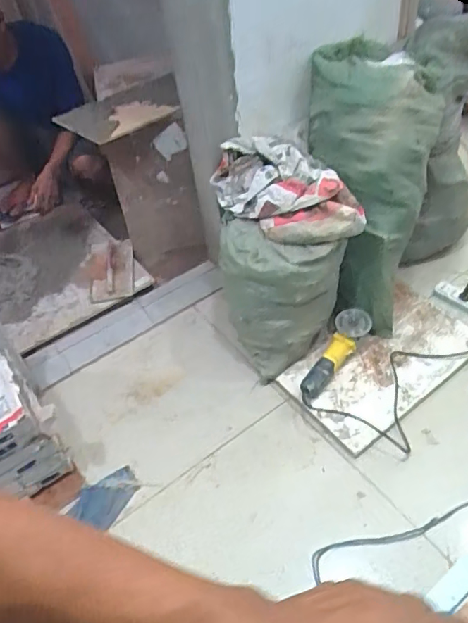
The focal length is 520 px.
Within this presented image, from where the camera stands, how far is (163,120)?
153.0 centimetres

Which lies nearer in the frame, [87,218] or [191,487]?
[191,487]

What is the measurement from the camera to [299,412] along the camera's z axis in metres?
1.41

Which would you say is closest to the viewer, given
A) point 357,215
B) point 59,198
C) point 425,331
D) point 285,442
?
point 357,215

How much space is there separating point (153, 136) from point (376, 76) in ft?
2.15

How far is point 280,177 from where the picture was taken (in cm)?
129.3

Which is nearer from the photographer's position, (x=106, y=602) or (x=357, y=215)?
(x=106, y=602)

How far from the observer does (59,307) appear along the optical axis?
1.73m

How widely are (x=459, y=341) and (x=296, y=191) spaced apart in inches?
25.94

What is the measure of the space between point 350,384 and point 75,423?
86.8 cm

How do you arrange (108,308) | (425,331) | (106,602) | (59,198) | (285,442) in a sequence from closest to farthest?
(106,602)
(285,442)
(425,331)
(108,308)
(59,198)

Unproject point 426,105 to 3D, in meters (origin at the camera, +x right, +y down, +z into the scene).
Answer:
(0.470, -0.503, 1.247)

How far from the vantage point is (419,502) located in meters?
1.25

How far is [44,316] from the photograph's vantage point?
170.2 centimetres

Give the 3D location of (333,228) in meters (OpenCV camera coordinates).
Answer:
(0.241, -0.203, 1.257)

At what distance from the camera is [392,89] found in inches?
48.06

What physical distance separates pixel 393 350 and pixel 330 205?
48.1cm

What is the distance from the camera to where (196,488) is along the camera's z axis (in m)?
1.38

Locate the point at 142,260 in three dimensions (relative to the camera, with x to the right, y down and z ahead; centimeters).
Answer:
(-33.0, -18.6, 188.0)

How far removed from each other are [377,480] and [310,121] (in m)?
0.95

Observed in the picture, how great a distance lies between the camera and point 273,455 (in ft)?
4.47

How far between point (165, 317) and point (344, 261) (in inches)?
25.38

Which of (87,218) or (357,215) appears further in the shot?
(87,218)
